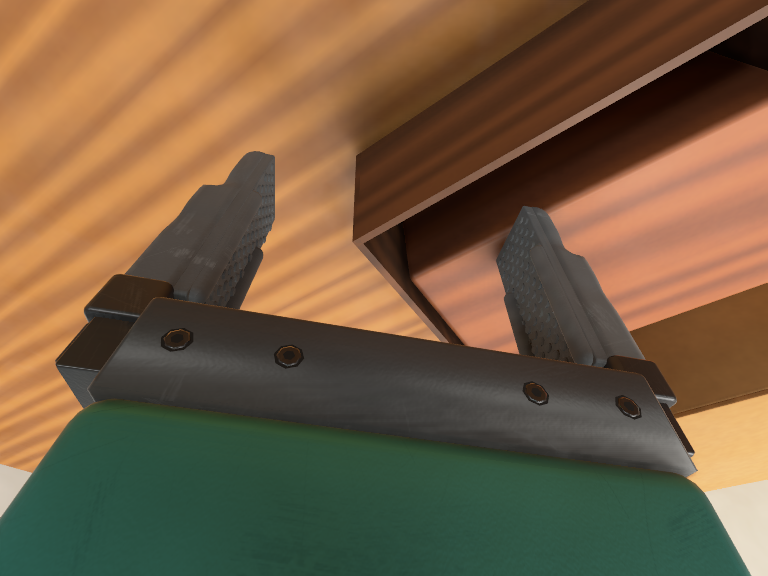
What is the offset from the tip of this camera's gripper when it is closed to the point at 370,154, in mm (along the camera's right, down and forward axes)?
(-12, -39, 46)

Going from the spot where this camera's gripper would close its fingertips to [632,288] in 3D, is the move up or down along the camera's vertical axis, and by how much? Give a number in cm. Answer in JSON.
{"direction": "down", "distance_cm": 3.1}

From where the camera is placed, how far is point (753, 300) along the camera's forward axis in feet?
0.745

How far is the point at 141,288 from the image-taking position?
0.077 meters

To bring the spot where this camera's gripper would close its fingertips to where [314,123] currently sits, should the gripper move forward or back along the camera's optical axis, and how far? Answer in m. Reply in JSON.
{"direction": "forward", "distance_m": 0.044}

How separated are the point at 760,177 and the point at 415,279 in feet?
0.447

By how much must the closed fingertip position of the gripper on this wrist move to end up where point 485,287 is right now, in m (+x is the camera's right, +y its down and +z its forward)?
(0.043, 0.030, 0.025)

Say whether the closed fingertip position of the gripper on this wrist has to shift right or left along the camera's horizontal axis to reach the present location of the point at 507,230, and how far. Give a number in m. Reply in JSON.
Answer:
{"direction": "right", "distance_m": 0.046}

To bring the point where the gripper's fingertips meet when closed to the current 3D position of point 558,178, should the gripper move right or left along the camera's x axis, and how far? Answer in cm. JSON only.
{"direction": "right", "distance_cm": 6.8}

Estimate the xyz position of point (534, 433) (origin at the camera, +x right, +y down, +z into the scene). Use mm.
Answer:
(24, 23, 60)

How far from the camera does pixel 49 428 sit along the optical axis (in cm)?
40.0

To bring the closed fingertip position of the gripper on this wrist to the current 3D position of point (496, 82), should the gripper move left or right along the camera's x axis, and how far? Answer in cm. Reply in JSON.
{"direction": "right", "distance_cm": 4.5}

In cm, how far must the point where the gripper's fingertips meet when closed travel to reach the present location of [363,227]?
1.4

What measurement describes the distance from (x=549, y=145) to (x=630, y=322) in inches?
4.02

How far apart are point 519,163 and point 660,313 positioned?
10.7 cm

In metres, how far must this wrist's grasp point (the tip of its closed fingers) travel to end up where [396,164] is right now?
0.033

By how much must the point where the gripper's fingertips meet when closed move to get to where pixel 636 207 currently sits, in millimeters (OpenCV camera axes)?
(95, -2, -2)

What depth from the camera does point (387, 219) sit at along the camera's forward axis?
14.4 cm

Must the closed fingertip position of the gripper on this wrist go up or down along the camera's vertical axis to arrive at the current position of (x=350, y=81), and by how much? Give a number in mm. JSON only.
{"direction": "up", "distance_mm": 70}

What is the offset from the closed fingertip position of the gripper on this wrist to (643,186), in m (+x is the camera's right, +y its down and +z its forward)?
(0.094, -0.008, -0.008)
